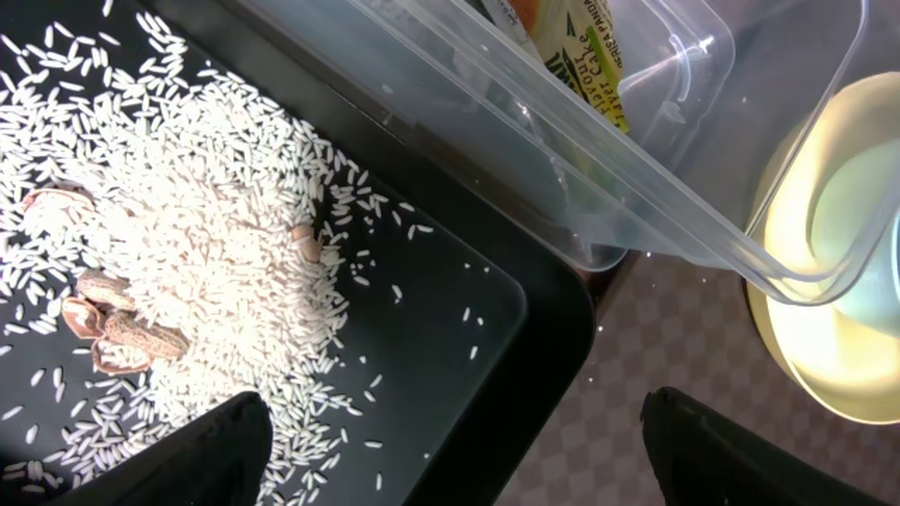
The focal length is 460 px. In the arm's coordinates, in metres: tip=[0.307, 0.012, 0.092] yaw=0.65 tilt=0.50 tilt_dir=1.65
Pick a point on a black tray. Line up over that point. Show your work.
Black tray: at (460, 409)
Where the gripper would land: (382, 324)
Error right in the image ≈ 0.035 m
Error up in the image ≈ -0.039 m
Image right, in the arm's axes = (cos(yaw), sin(yaw)) = (cos(0.65), sin(0.65)) = (0.796, 0.605)
Image up, in the arm's axes = (-sin(yaw), cos(yaw)) = (-0.605, 0.796)
Move = error right * image right + error up * image up = 0.035 * (0.796, 0.605) + (-0.039) * (-0.605, 0.796) = (0.051, -0.010) m
Target = tip + move = (0.307, 0.012) + (0.051, -0.010) = (0.358, 0.002) m
Distance to move = sqrt(0.051^2 + (-0.010)^2) = 0.052 m
Lined up already (within 0.02 m)? 0.052 >= 0.02, so no
